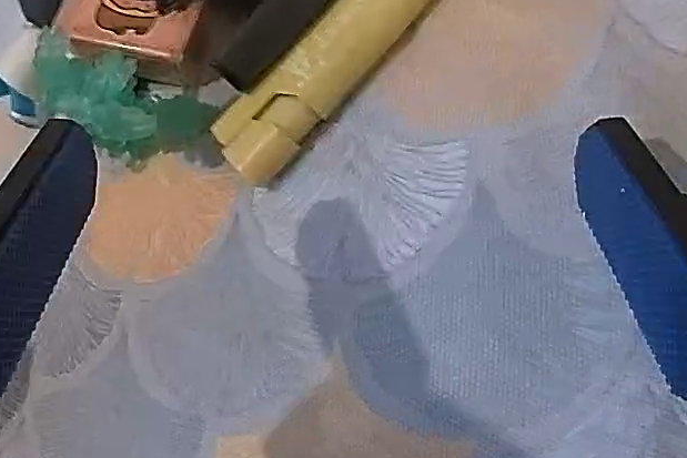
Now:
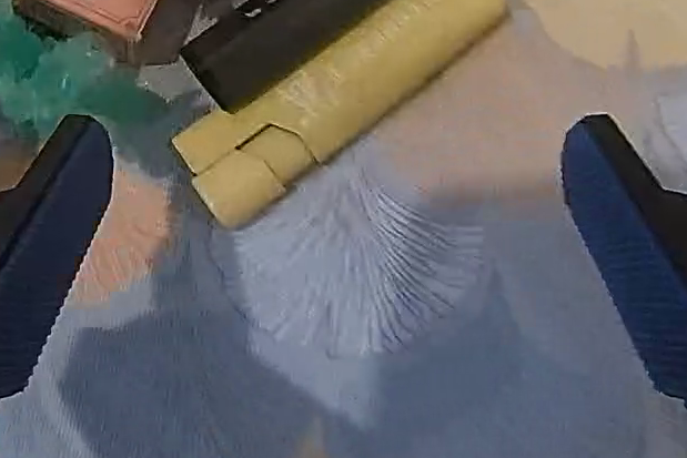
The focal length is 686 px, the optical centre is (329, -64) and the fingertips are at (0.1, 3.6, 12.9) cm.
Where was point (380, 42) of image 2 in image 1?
[356, 7]
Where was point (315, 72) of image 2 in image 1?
[307, 44]
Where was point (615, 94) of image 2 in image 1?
out of view
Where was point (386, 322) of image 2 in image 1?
[391, 242]
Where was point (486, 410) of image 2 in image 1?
[484, 312]
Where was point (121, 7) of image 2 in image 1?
[165, 38]
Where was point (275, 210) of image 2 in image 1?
[297, 166]
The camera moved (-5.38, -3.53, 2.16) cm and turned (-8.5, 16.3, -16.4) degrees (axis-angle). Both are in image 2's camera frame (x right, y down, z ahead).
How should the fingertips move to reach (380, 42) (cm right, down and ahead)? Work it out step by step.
Same point in image 1: (356, 7)
Lens distortion: small
Without the rotation = (356, 7) rotated by (8.5, -16.3, 16.4) degrees = (153, -117)
Shift in x = 153 − 380 = -227 px
Pixels from centre = 153 − 329 = -176 px
Depth = (focal length × move right − pixels from centre × move ahead) / shift = (686 × (-5.38) − (-176) × 2.16) / (-227) = (-3690.68 − (-380.16)) / (-227) = -3310.52 / (-227) = 14.6 cm
Right of the camera = (x − centre x) × depth / focal length = (380 − 329) × 14.6 / 686 = 1.1 cm
Down from the camera = (y − centre y) × depth / focal length = (42 − (-64)) × 14.6 / 686 = 2.3 cm
From the fingertips = (right, down, depth) − fingertips = (1.1, 2.3, 14.6) − (0.1, 3.6, 12.9) = (1.0, -1.3, 1.7) cm
Would closing now pinch that exact spot? no
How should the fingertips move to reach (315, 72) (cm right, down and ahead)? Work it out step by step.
Same point in image 1: (307, 44)
Lens distortion: small
Without the rotation = (307, 44) rotated by (8.5, -16.3, 16.4) degrees = (91, -95)
Shift in x = 91 − 315 = -224 px
Pixels from centre = 91 − 329 = -238 px
Depth = (focal length × move right − pixels from centre × move ahead) / shift = (686 × (-5.38) − (-238) × 2.16) / (-224) = (-3690.68 − (-514.08)) / (-224) = -3176.6 / (-224) = 14.2 cm
Right of the camera = (x − centre x) × depth / focal length = (315 − 329) × 14.2 / 686 = -0.3 cm
Down from the camera = (y − centre y) × depth / focal length = (72 − (-64)) × 14.2 / 686 = 2.8 cm
From the fingertips = (right, down, depth) − fingertips = (-0.3, 2.8, 14.2) − (0.1, 3.6, 12.9) = (-0.4, -0.8, 1.3) cm
Would closing now pinch that exact spot? maybe
